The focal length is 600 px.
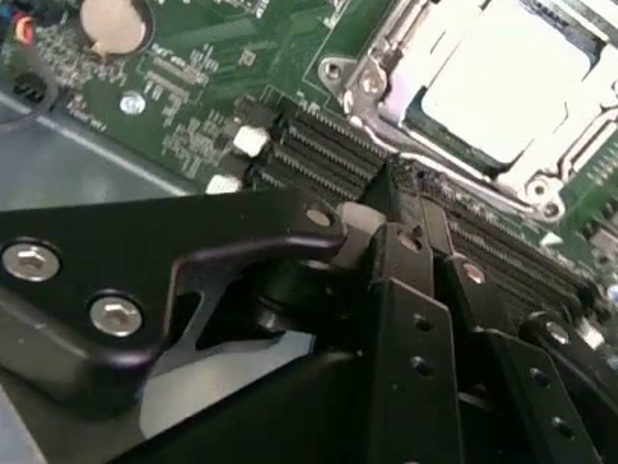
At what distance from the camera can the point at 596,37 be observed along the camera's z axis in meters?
0.18

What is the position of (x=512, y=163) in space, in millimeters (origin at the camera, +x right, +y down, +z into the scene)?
(70, -24, 201)

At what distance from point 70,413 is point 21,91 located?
6.40 inches

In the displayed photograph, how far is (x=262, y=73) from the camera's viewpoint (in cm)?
20.0

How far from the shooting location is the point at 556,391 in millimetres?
88

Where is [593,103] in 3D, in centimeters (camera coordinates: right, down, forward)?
(9.2, -4.1, 18.7)

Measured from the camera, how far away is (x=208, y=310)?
0.10 m

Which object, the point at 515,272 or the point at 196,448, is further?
the point at 515,272

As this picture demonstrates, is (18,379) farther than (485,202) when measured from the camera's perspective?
No

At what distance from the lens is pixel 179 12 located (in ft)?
0.63

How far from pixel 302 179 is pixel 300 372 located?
0.14m

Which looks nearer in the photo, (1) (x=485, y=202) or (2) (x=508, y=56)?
(2) (x=508, y=56)

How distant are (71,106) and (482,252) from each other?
0.511 feet

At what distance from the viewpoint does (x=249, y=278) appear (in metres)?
0.11

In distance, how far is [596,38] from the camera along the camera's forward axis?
0.584 feet

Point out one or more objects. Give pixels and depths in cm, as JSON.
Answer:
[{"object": "cpu", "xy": [509, 70], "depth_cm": 18.2}]

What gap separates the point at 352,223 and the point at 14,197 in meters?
0.10

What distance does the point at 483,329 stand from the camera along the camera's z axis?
0.10m
